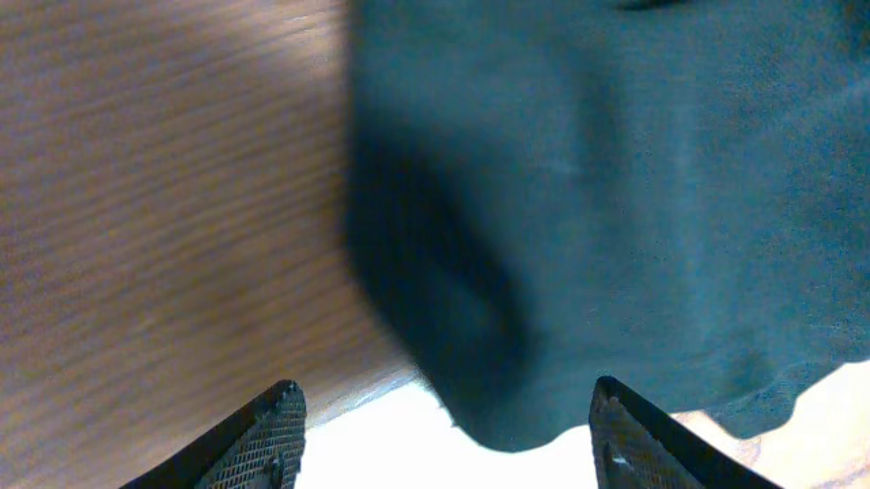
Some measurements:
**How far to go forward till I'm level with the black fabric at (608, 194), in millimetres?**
55 millimetres

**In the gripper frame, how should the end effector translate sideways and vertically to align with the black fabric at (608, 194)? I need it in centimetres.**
5.2 centimetres right, 2.7 centimetres up

